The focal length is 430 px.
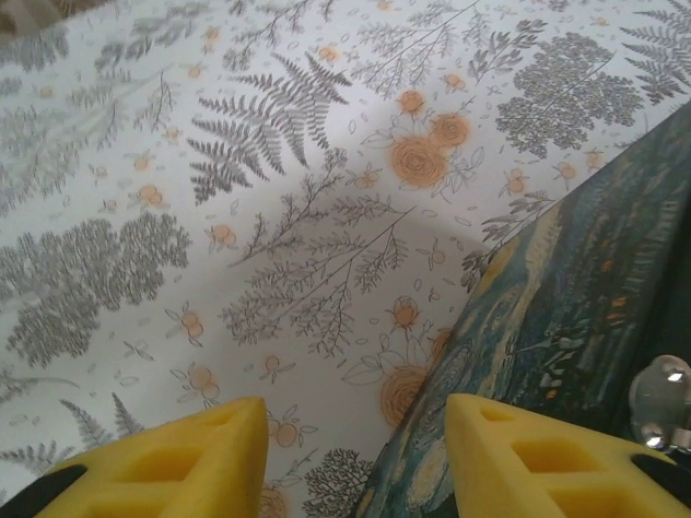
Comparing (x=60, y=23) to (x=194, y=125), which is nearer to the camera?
(x=194, y=125)

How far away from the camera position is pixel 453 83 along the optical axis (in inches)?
13.96

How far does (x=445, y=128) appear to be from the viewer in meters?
0.34

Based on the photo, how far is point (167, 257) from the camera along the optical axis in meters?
0.28

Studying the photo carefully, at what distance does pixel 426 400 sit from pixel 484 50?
0.31 meters

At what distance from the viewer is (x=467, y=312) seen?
10.52 inches

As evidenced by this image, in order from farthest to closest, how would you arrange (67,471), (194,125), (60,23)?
(60,23)
(194,125)
(67,471)

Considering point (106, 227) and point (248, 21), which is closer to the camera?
point (106, 227)

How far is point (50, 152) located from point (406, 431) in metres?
0.30

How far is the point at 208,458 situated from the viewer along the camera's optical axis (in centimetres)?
6.6

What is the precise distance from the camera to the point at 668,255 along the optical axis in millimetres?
110

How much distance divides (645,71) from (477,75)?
163 mm

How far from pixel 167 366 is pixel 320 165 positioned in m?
0.17

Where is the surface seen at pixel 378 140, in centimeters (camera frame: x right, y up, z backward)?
(2.6, 9.1, -32.8)

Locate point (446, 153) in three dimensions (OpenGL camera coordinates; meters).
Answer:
(0.079, 0.082, -0.329)

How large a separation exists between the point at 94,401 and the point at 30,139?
0.635 feet

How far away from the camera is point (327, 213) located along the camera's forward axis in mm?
302

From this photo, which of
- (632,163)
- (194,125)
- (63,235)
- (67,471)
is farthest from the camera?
(194,125)

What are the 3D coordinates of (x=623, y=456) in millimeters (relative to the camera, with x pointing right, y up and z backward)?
(42, -30, -63)

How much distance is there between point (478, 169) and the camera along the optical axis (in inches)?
12.86

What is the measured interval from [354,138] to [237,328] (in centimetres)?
16.6

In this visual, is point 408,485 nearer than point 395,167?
Yes

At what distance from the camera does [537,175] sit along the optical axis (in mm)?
330
